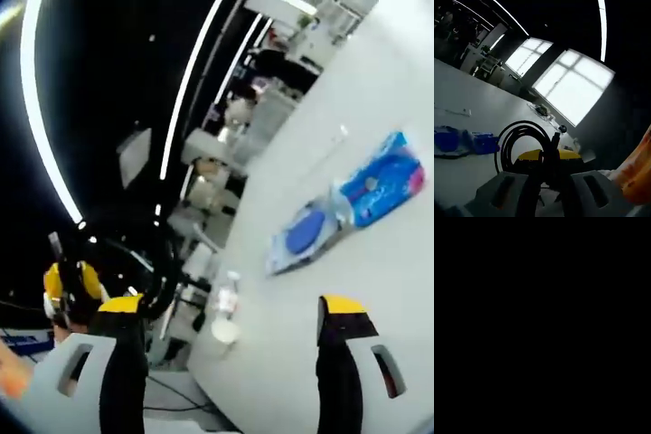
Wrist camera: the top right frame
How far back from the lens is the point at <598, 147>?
~1.76 m

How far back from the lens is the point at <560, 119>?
~2.33 m

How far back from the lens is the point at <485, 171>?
~0.24 m

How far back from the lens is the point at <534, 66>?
~3.06 m

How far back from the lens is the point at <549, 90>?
~2.67 m

